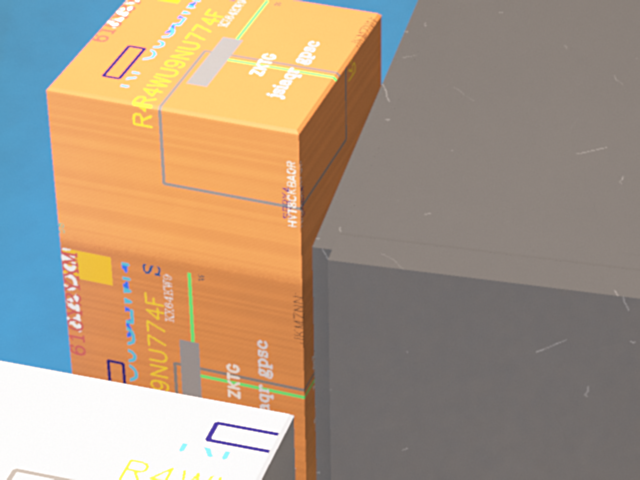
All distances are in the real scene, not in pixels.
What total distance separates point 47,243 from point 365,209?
2.104 m

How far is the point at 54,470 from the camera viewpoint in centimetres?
47.2

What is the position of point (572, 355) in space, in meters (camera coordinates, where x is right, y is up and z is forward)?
(0.041, -0.019, 0.377)

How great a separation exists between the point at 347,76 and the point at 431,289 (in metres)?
0.251

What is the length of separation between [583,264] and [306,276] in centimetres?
24.8

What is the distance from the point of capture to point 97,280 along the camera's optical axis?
2.100 feet

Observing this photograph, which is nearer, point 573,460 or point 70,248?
point 573,460

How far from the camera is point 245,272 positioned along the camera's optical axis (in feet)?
2.036

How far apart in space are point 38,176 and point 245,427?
212.4 cm

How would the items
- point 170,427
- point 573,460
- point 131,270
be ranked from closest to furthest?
point 573,460, point 170,427, point 131,270

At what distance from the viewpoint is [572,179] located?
1.304 ft

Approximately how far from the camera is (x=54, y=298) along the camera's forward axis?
2.391 m

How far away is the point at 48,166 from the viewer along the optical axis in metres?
2.601

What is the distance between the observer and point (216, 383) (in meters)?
0.645

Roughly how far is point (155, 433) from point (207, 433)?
0.42 inches

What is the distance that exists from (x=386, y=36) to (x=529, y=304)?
2476mm

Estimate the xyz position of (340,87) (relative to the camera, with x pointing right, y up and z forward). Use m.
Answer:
(0.005, 0.040, 0.617)

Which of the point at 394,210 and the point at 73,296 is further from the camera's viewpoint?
the point at 73,296

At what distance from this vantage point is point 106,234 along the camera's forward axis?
630 mm

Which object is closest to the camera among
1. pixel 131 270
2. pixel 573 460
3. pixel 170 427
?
pixel 573 460

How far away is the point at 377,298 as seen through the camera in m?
0.380

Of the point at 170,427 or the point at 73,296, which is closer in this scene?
the point at 170,427

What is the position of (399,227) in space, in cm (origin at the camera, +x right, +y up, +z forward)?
(1.3, 0.2, 38.6)
